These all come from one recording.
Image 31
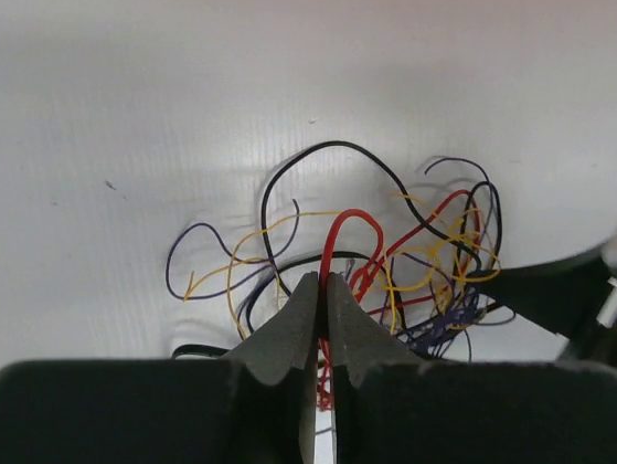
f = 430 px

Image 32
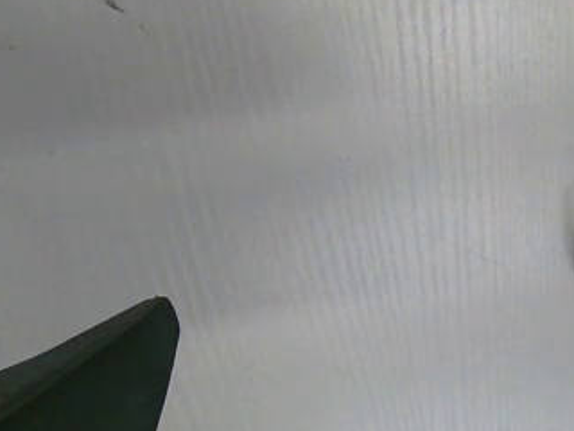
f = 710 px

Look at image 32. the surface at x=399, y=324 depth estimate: 10.7 inches.
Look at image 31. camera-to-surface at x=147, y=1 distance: 9.9 inches.
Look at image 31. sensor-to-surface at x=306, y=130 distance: 11.3 inches.
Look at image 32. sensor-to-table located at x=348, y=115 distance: 9.7 inches.
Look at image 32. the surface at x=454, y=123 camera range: 9.8 inches.
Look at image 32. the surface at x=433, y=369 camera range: 11.0 inches.
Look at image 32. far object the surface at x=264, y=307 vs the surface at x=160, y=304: The surface at x=264, y=307.
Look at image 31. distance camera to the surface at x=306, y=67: 11.0 inches.
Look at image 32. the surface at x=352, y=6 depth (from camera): 9.2 inches.
